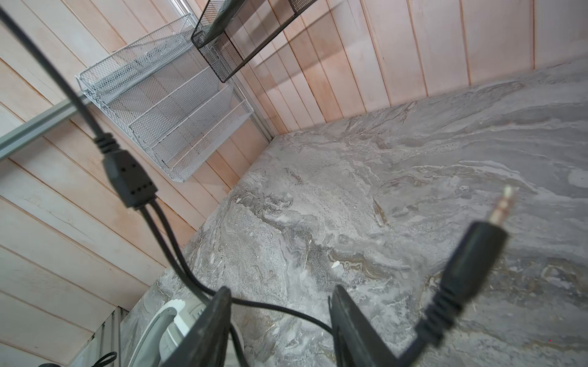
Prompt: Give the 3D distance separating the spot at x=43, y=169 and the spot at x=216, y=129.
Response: ~424 mm

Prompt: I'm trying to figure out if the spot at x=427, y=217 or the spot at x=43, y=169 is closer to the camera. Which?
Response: the spot at x=427, y=217

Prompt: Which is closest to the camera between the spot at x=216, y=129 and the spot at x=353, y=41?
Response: the spot at x=353, y=41

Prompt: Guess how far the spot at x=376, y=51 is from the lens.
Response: ~456 mm

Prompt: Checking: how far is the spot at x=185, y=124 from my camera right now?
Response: ~571 mm

